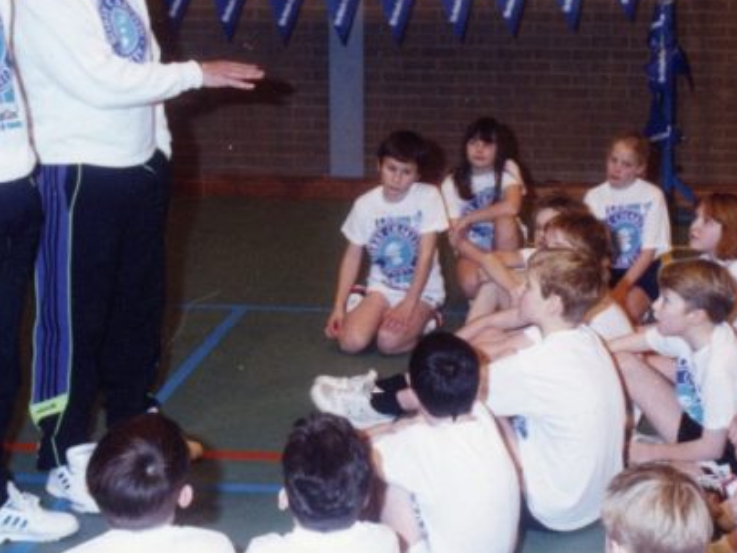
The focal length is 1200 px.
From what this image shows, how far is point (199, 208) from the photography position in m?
9.02

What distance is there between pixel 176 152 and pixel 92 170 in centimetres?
602

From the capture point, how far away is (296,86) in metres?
9.53

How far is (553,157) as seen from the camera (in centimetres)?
924

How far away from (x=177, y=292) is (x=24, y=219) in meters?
3.25

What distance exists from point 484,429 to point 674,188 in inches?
201

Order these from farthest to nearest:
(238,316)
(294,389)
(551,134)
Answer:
1. (551,134)
2. (238,316)
3. (294,389)

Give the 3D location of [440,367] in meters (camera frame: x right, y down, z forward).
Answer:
(0.18, 0.22, 2.96)

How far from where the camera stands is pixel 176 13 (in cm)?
840

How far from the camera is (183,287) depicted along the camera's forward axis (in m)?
6.70

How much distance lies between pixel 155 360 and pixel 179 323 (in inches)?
73.9

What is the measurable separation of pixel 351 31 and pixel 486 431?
664 centimetres

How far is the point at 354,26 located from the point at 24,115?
20.4 ft

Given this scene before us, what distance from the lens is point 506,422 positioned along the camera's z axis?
3.79m

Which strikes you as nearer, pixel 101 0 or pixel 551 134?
pixel 101 0

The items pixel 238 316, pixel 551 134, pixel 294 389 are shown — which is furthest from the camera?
pixel 551 134

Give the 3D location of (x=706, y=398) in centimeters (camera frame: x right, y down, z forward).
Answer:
(106, 39, 371)

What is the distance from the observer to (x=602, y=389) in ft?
11.3

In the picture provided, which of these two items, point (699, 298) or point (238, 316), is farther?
point (238, 316)

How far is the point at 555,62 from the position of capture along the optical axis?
909 cm

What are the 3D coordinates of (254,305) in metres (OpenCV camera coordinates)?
(-0.58, 0.15, 6.32)

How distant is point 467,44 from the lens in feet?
30.2

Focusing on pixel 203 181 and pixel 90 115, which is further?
pixel 203 181
